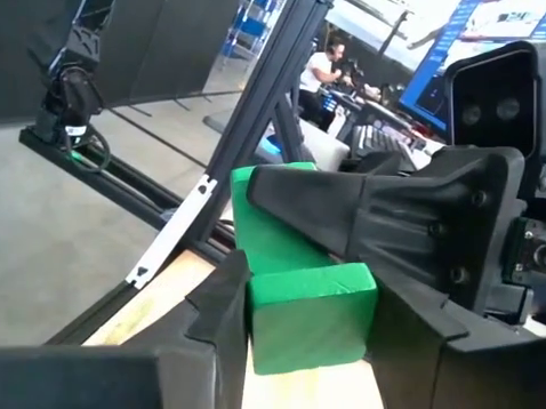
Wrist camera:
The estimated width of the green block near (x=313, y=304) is 29mm.
